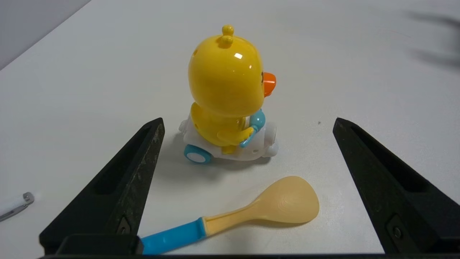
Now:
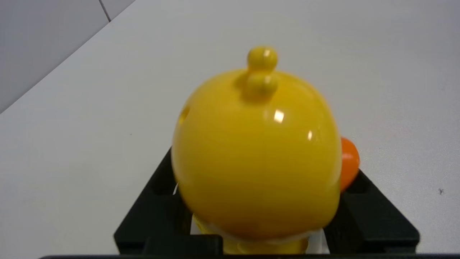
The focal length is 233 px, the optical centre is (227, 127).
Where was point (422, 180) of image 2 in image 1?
[312, 116]
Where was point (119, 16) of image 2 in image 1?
out of view
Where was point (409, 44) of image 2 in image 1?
[332, 31]
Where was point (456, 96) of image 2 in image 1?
[349, 69]
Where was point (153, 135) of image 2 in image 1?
[137, 82]
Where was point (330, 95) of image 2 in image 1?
[267, 62]
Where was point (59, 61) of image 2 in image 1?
[57, 23]
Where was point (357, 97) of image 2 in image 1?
[285, 65]
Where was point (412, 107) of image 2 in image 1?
[320, 73]
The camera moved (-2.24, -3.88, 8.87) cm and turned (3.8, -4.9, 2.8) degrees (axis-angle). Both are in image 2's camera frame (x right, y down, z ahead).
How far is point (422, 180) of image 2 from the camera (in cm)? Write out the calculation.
In image 1: (312, 116)
Lens distortion: small
Without the rotation = (312, 116) rotated by (-3.8, 4.9, -2.8) degrees = (335, 127)
Shift in x = 335 − 422 = -87 px
Pixels from centre = 335 − 227 = 108 px
Depth = (focal length × move right − pixels from centre × move ahead) / shift = (233 × (-2.24) − 108 × 8.87) / (-87) = (-521.92 − 957.96) / (-87) = -1479.88 / (-87) = 17.0 cm
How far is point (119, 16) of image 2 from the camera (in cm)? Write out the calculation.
In image 1: out of view, so can't triangulate
Depth ≈ 35.6 cm
